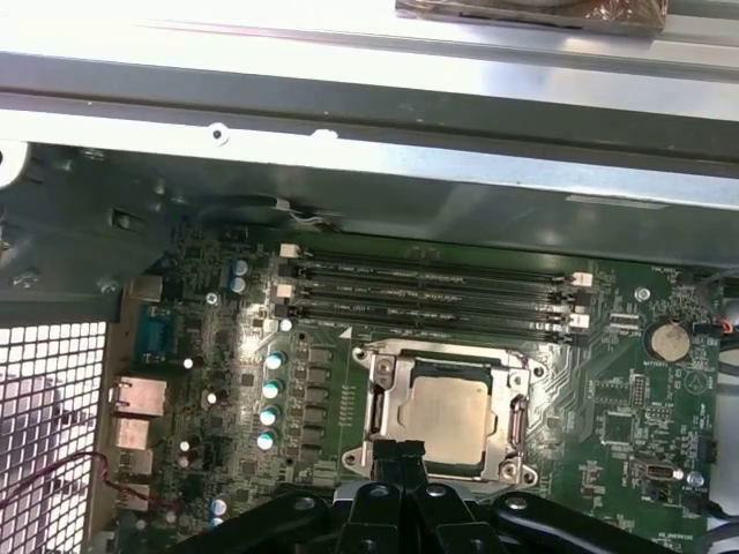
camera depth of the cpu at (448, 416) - 9.2 in
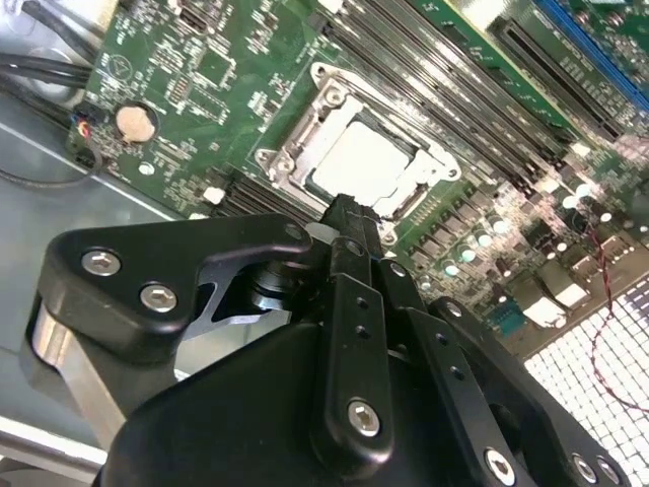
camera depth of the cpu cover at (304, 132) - 8.4 in
